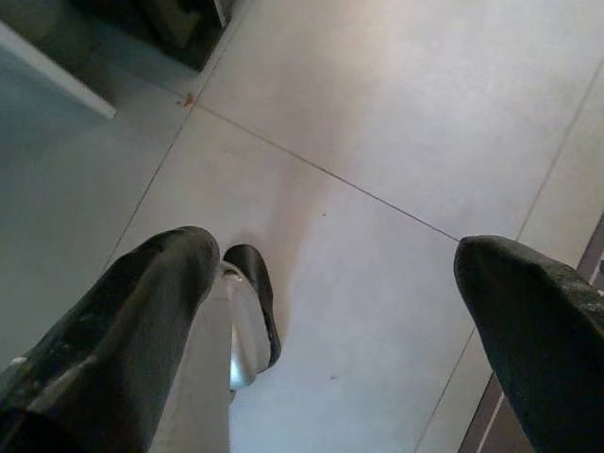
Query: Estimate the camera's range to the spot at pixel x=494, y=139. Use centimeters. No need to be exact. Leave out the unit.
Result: 60
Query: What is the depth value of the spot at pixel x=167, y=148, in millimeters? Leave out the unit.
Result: 618
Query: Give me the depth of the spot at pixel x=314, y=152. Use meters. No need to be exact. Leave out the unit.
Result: 0.61
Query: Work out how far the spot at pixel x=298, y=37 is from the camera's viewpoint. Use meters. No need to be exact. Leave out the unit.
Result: 0.61
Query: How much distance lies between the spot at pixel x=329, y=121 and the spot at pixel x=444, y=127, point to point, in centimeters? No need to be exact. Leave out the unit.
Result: 18
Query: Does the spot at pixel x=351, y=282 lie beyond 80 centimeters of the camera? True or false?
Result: false
